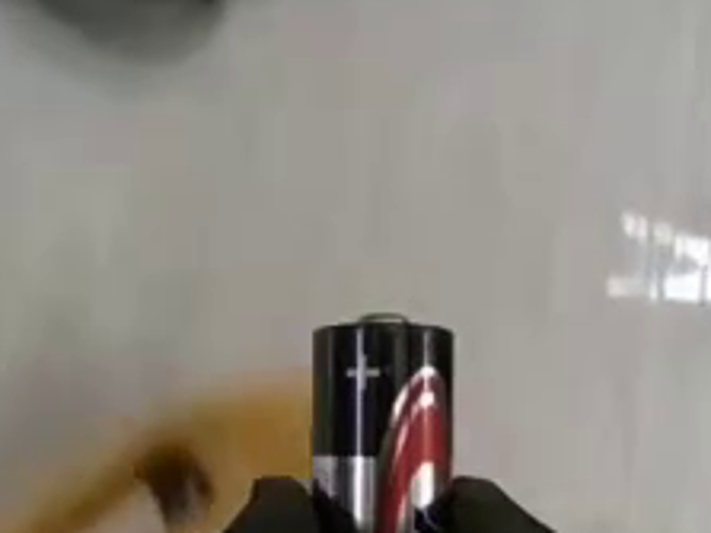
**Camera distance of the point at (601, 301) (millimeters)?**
286

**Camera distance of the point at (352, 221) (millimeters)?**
254

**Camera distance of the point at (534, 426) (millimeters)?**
274

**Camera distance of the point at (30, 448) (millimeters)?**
216

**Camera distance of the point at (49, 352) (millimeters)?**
220

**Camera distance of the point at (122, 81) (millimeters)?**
232

